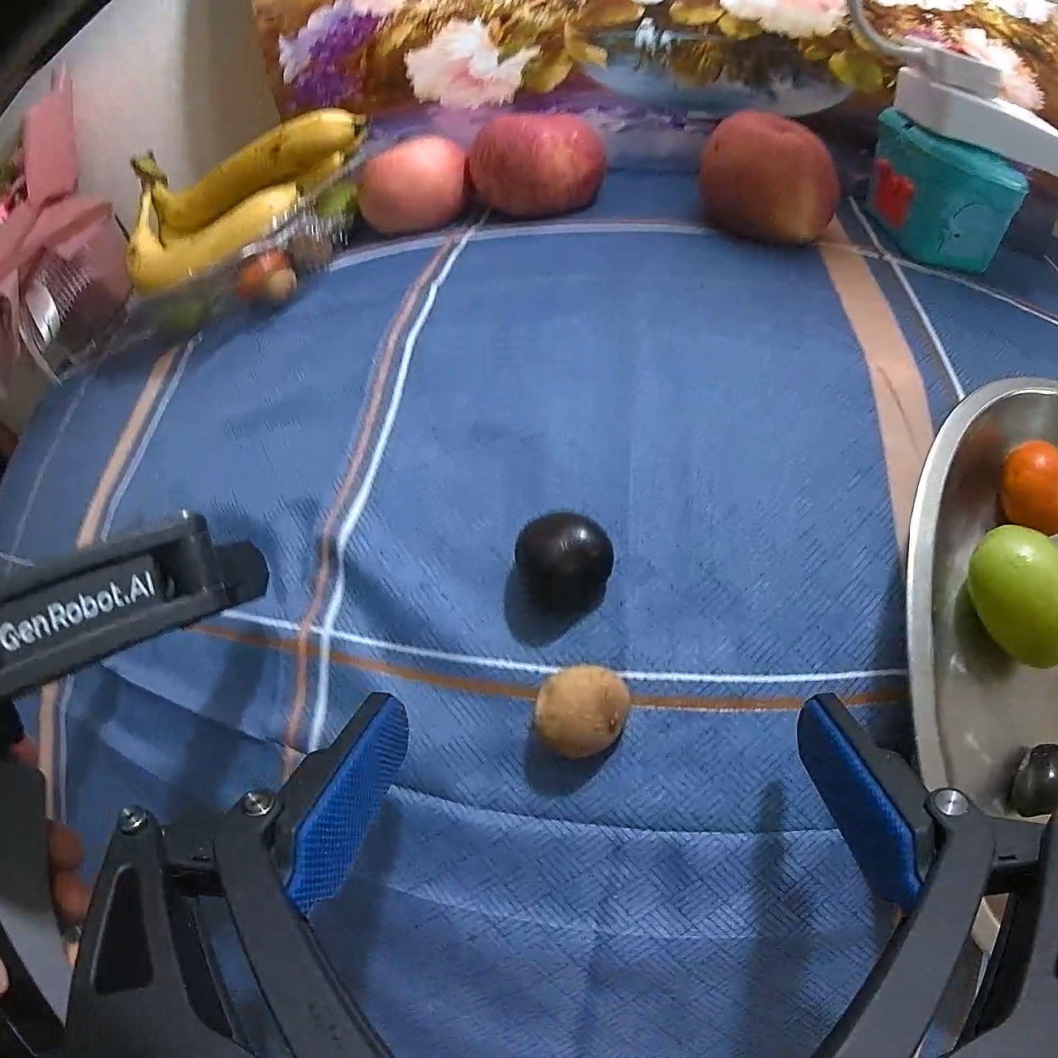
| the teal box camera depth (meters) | 0.167 |
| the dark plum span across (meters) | 0.028 |
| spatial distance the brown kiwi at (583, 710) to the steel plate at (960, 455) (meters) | 0.142 |
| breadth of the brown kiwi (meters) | 0.024 |
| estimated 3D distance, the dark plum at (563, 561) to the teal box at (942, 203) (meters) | 0.274 |
